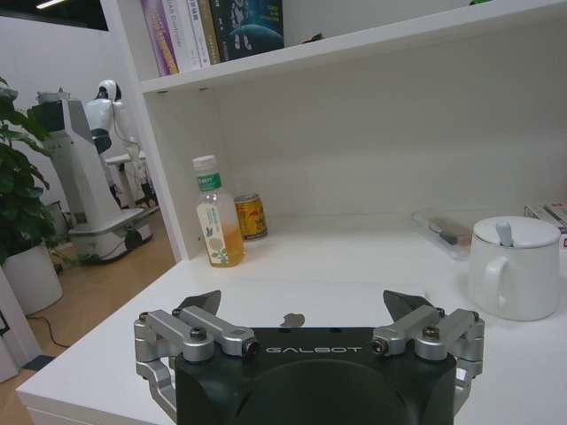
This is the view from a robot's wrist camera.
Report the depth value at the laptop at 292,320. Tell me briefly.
It's about 0.44 meters away.
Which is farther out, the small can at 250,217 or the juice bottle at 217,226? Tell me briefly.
That would be the small can.
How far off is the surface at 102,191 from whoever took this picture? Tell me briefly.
About 2.76 meters from the camera.
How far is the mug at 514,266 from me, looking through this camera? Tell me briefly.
Maybe 0.37 meters.
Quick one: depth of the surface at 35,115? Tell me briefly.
It's about 2.47 meters away.
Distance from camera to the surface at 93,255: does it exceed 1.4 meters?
Yes
